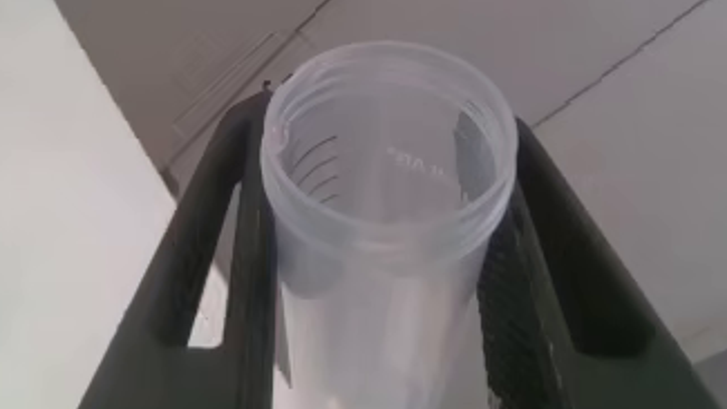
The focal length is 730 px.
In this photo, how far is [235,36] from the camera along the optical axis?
131.9 cm

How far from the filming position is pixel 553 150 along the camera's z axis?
1.071 metres

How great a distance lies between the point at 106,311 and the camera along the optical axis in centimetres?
35.1

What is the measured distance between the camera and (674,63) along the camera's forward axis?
3.198 ft

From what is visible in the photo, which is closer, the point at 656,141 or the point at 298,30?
the point at 656,141

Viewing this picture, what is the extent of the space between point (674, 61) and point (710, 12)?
0.256ft

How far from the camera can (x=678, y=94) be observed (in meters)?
0.950

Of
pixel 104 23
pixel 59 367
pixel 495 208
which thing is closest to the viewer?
pixel 495 208

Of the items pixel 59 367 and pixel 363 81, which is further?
pixel 59 367

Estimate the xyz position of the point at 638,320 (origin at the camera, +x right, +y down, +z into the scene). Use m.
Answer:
(0.031, 0.013, 0.087)

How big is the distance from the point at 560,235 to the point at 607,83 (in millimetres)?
1017

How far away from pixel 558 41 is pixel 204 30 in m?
0.628

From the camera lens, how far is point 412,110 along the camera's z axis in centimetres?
12.4

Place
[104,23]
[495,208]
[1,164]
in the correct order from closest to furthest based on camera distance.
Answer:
1. [495,208]
2. [1,164]
3. [104,23]

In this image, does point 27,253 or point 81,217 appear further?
point 81,217

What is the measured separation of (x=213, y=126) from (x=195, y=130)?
0.042 meters

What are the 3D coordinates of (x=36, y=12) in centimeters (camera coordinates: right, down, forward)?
(-20.7, -12.1, 43.7)

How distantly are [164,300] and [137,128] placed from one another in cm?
144.3

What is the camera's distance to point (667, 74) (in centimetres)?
97.7

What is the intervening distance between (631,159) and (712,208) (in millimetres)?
137

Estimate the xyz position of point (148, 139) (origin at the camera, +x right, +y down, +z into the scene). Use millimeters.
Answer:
(-446, -135, 1469)

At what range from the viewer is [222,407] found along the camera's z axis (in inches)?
2.91

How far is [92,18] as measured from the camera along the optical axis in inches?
50.74
